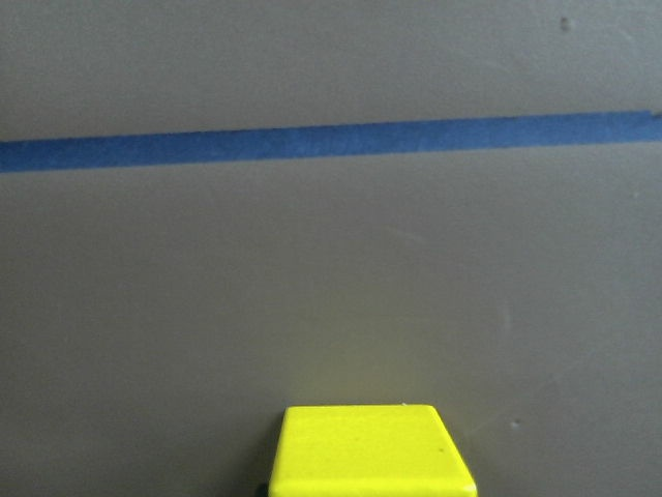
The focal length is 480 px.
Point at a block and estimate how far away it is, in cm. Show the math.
Pixel: (338, 450)
Edges: (277, 450), (457, 450)
Span in the image = 457 - 277 = 180 px
Physical span ≈ 4.9 cm
Depth = focal length · physical span / span in the image = 480 · 4.9 / 180 = 13.1 cm
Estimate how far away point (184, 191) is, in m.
0.15
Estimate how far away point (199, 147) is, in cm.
15.4
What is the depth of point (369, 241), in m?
0.16
